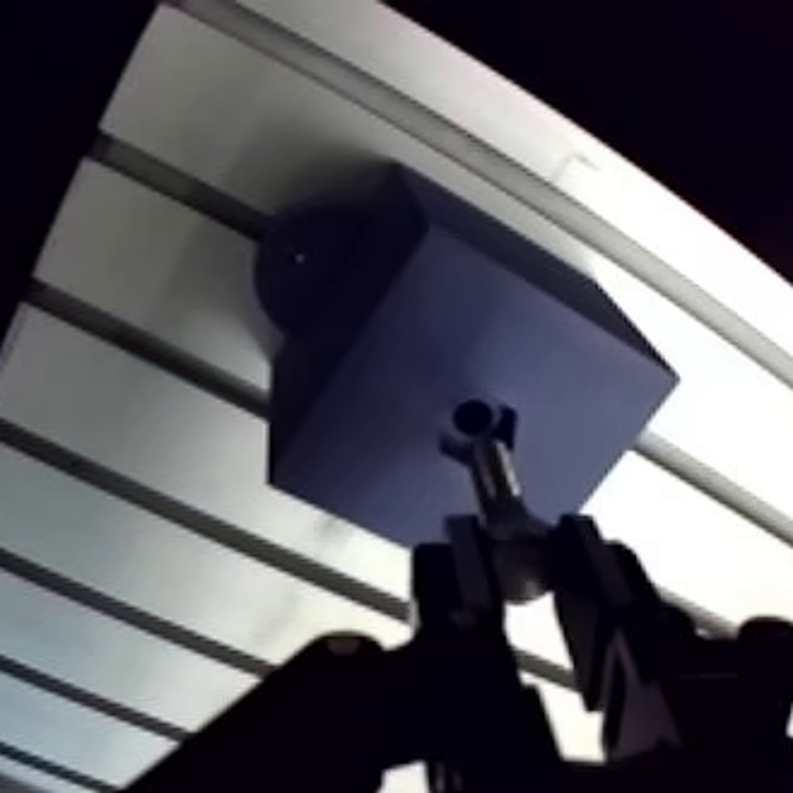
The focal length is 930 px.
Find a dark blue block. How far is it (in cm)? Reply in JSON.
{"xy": [432, 316], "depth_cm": 20.5}
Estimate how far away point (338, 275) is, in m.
0.250
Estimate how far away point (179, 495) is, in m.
0.305
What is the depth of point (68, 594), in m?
0.327
